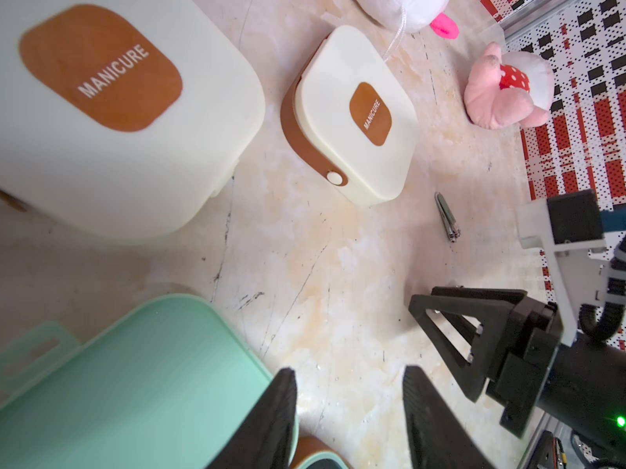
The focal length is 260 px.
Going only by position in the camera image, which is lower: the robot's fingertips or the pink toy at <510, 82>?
The robot's fingertips
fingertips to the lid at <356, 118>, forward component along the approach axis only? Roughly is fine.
~14 centimeters
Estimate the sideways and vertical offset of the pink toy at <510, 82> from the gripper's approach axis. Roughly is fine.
Right 21 centimeters, then up 10 centimeters
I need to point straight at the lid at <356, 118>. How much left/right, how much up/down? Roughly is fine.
Right 1 centimeter, up 7 centimeters
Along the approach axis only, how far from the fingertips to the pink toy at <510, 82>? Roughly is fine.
~33 centimeters
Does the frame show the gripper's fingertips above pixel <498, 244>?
No
